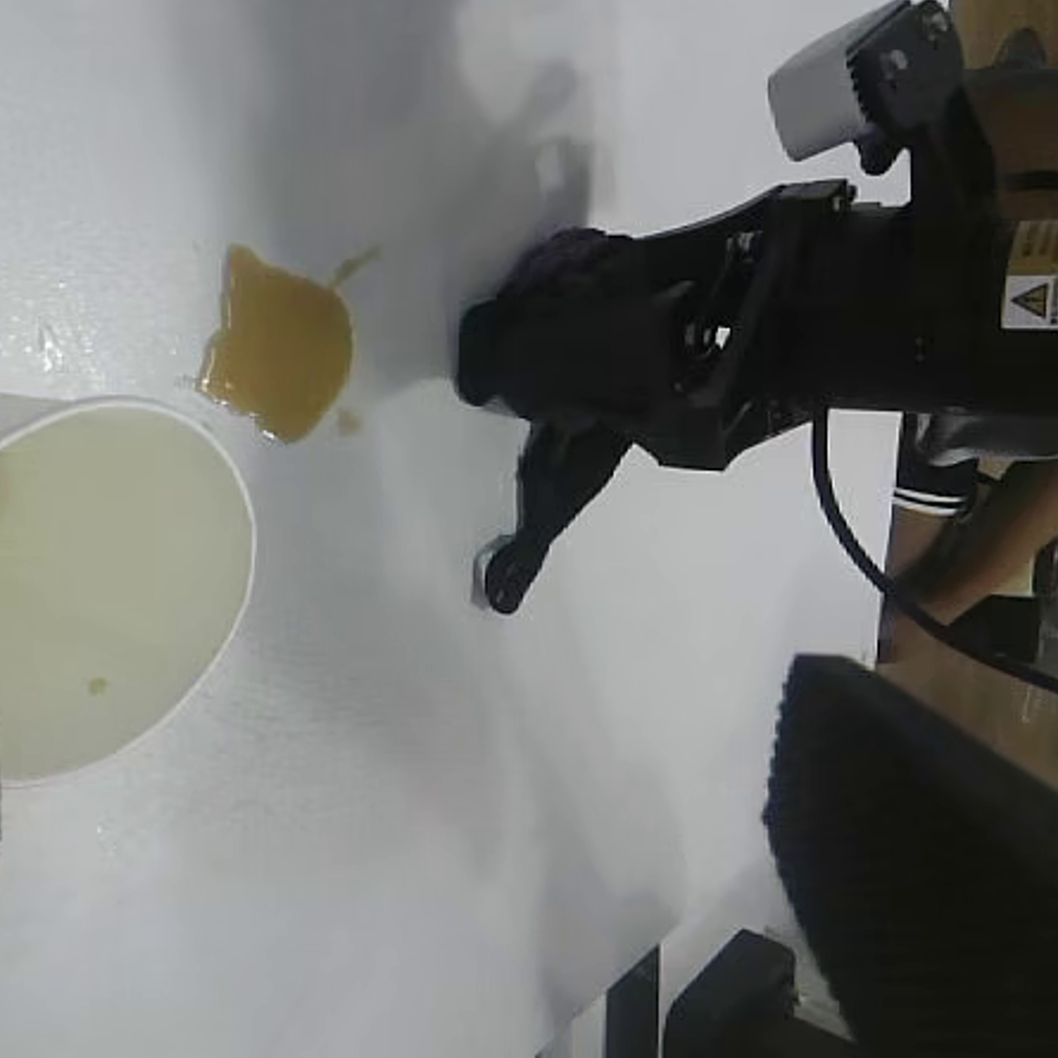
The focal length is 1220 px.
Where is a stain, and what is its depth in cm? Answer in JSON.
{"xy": [279, 350], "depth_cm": 33.3}
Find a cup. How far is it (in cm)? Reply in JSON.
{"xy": [58, 545], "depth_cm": 25.2}
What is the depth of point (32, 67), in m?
0.265
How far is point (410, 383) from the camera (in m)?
0.377
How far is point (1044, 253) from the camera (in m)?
0.276
